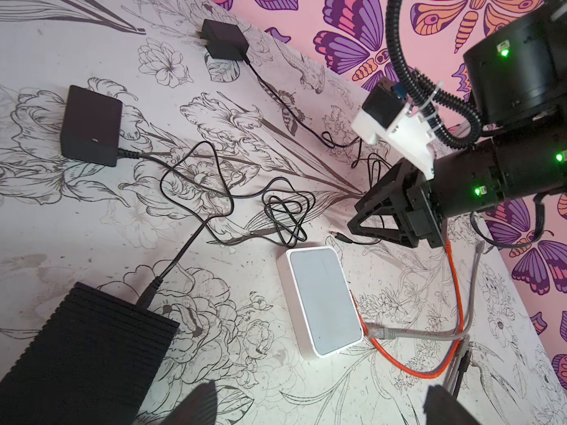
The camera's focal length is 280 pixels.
Query: If y counts upward from the bottom of the image, does max(y of the black adapter, y of the black block at (47, 377)) equal the y of the black adapter?
[a] yes
[b] no
Result: a
Query: Suppose another picture is butted against this photo's left edge. Is the black adapter nearer that shared border than the opposite edge?
[a] yes
[b] no
Result: a
